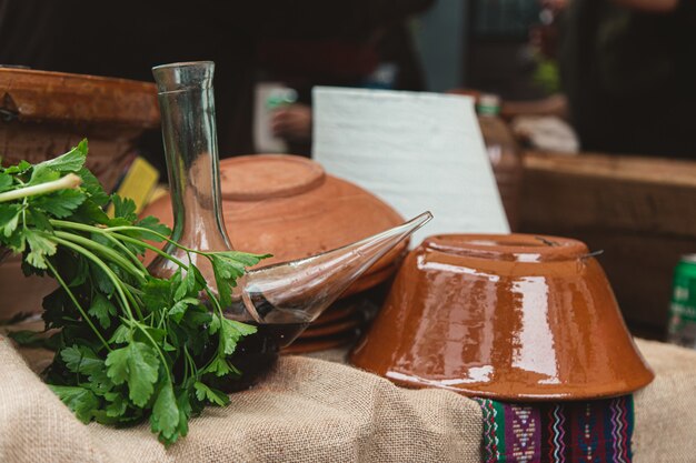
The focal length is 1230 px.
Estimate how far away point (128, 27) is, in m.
1.771
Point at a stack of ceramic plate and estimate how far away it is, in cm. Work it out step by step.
Location: (302, 230)
Opposite edges: (222, 161), (383, 299)
Size in the image = √((383 − 222)² + (299 − 161)²) = 212 px
True size ≈ 20.8 cm
Depth = focal length × true size / size in the image = 1230 × 20.8 / 212 = 120.7 cm
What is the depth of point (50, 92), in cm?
107.8
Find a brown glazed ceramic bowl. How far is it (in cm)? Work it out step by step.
Location: (504, 321)
Opposite edges: (381, 312), (628, 334)
Size in the image = √((628 − 381)² + (334 − 312)²) = 248 px
True size ≈ 22.5 cm
Depth = focal length × true size / size in the image = 1230 × 22.5 / 248 = 111.6 cm
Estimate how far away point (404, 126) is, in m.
1.387
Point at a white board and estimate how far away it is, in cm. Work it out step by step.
Location: (410, 155)
Opposite edges: (315, 100), (508, 227)
Size in the image = √((508 − 315)² + (227 − 100)²) = 231 px
True size ≈ 26.3 cm
Depth = focal length × true size / size in the image = 1230 × 26.3 / 231 = 140.0 cm
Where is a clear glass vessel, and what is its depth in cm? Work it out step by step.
Location: (206, 225)
Opposite edges: (152, 70), (310, 321)
Size in the image = √((310 − 152)² + (321 − 70)²) = 297 px
True size ≈ 25.0 cm
Depth = focal length × true size / size in the image = 1230 × 25.0 / 297 = 103.5 cm
